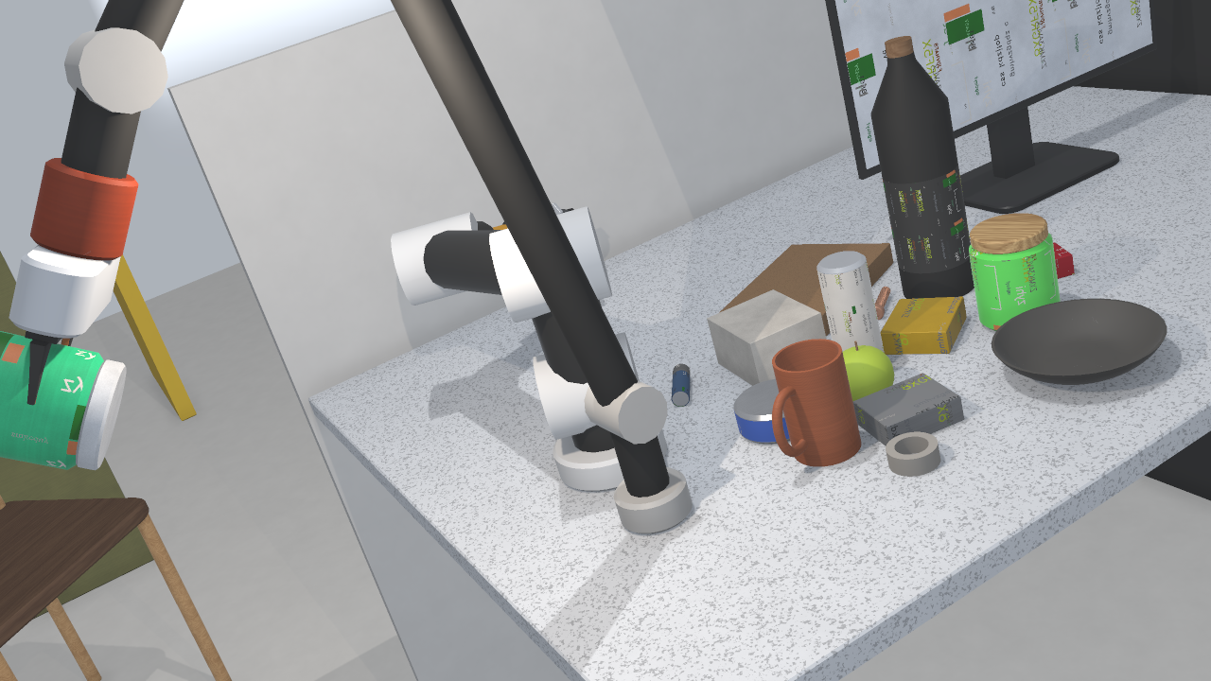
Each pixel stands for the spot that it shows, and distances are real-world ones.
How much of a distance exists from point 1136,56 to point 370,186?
1125mm

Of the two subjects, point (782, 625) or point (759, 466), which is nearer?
point (782, 625)

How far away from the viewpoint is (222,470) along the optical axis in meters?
3.441

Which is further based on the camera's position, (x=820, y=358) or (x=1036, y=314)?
(x=1036, y=314)

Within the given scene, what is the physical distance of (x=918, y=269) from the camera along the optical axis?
142.5cm

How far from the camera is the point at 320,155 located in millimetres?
1623

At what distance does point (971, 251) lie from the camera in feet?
4.316

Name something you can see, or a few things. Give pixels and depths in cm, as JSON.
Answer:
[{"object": "can", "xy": [849, 300], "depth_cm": 127.6}, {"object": "jar", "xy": [60, 406], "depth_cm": 82.0}]

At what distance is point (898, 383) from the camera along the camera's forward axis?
1.229 metres

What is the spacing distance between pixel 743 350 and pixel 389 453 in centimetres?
45.4

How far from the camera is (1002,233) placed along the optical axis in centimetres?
129.2

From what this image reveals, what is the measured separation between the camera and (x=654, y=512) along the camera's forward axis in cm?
113.7

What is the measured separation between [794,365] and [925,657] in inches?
39.77

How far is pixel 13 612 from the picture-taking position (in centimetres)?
201.7

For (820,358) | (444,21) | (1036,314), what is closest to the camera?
(444,21)

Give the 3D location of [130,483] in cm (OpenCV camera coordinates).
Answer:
(-140.6, 42.4, 353.3)

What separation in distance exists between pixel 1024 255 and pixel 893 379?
196 millimetres

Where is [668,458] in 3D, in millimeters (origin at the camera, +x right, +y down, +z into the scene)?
(67, 126, 1274)
